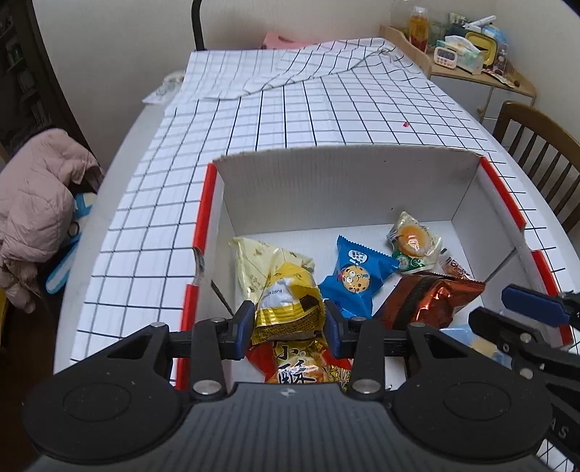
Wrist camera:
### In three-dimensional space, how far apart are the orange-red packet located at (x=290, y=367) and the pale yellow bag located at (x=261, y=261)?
4.2 inches

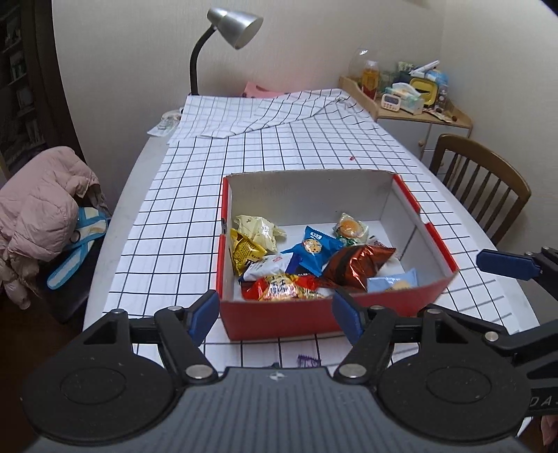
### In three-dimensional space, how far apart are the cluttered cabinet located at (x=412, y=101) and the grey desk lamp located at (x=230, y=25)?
29.2 inches

